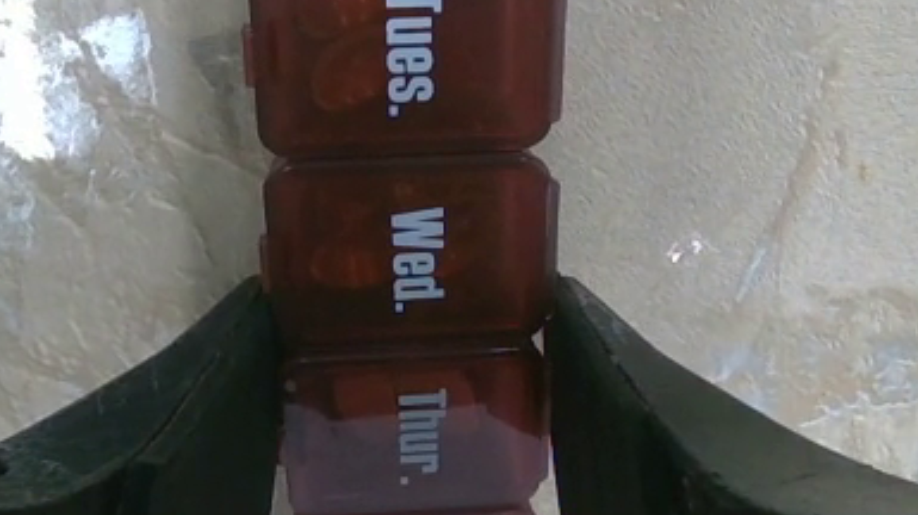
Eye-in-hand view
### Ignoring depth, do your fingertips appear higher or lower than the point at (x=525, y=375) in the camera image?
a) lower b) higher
b

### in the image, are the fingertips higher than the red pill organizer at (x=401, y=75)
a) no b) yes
a

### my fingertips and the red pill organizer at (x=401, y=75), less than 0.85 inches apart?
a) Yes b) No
b

